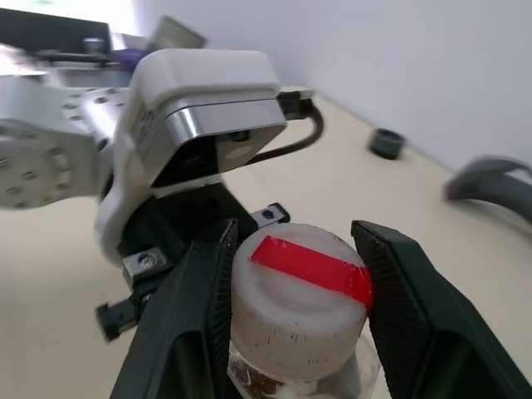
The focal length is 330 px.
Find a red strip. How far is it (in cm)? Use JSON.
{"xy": [335, 274], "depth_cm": 8.2}
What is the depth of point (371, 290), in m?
0.083
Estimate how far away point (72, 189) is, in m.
0.176
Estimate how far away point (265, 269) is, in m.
0.085
